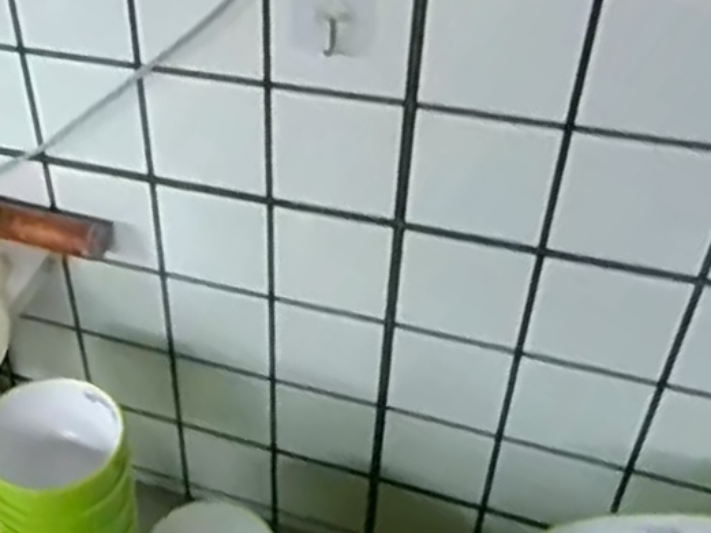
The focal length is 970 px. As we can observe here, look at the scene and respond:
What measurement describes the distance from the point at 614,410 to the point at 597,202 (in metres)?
0.205

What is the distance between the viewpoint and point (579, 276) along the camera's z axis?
0.745 meters

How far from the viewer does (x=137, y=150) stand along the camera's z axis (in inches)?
29.79

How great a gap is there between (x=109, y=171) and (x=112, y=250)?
9.0cm

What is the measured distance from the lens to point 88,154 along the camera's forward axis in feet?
2.538

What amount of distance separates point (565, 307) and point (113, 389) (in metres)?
0.585

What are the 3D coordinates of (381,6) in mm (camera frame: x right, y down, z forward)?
(12, -164, 634)

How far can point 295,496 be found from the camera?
3.301 feet

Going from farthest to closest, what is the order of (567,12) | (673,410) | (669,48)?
(673,410) → (567,12) → (669,48)

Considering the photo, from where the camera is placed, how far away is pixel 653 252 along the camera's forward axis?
70.5 cm

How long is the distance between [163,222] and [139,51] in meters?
0.175

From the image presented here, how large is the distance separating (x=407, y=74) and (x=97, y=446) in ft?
1.165

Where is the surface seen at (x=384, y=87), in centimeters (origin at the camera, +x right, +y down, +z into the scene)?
(1.5, -12.0, 67.4)

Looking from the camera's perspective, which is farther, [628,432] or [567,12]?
[628,432]

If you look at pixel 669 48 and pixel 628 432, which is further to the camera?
pixel 628 432

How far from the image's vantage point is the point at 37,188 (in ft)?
2.696

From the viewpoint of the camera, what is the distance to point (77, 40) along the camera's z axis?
0.712 metres

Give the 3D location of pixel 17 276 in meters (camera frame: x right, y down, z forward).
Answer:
(-0.289, 0.007, 0.790)

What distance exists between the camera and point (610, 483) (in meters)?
0.852

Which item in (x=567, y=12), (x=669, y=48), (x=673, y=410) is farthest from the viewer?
(x=673, y=410)

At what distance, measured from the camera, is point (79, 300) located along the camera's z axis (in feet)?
2.921

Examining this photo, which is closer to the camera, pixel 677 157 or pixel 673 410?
pixel 677 157

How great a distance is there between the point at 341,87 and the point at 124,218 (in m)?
0.248
